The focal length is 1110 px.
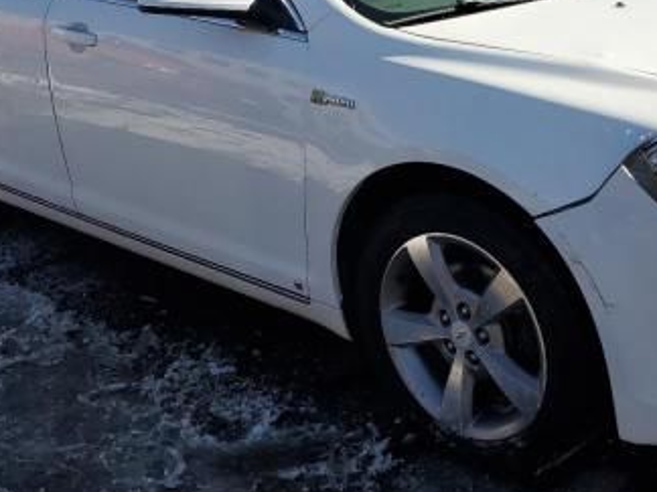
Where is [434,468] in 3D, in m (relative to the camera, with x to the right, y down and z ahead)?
(0.29, 0.60, 3.03)

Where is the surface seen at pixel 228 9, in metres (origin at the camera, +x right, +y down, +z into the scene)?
(-0.28, -0.65, 3.07)

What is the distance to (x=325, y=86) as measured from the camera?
297cm

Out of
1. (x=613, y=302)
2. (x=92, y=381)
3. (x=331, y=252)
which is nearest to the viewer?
(x=613, y=302)

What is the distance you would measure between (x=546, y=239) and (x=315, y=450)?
997 millimetres

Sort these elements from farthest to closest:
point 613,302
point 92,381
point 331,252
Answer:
1. point 92,381
2. point 331,252
3. point 613,302

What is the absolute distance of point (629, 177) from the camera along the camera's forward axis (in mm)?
2351

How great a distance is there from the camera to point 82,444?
10.9ft

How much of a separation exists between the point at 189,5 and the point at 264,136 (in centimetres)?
42

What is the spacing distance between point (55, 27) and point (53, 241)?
133 cm

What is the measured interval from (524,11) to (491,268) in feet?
2.57

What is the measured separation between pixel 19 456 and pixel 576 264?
173cm

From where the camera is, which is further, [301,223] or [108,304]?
[108,304]

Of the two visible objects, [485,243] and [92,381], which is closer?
[485,243]

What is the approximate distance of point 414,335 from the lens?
2996 mm

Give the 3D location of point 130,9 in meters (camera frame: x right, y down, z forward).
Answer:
(-0.64, -0.77, 3.63)

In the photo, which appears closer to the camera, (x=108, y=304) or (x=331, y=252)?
(x=331, y=252)

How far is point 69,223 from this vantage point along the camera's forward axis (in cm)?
419

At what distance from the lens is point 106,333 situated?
158 inches

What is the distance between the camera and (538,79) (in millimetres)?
2573

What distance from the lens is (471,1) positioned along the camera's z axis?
3.11m

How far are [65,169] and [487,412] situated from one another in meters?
1.88

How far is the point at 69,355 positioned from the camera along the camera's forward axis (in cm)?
387
